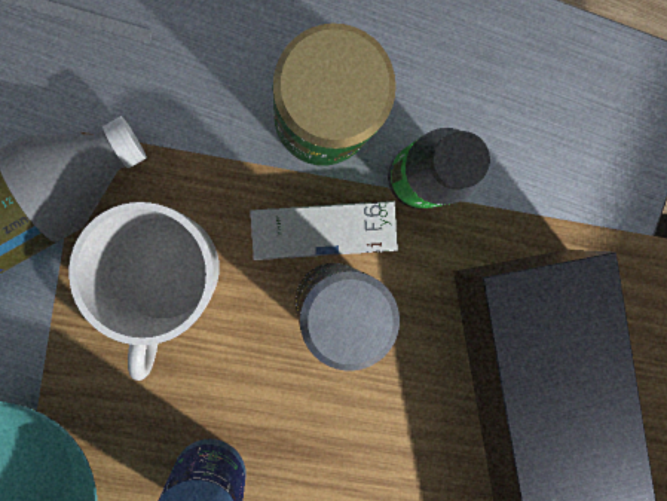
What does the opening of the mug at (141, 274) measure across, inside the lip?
About 7.4 cm.
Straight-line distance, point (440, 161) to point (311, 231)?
About 12.5 cm.
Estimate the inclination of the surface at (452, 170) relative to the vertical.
About 90 deg.
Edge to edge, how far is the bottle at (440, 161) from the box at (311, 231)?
About 0.6 cm.
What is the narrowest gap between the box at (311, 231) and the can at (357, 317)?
About 0.6 cm.
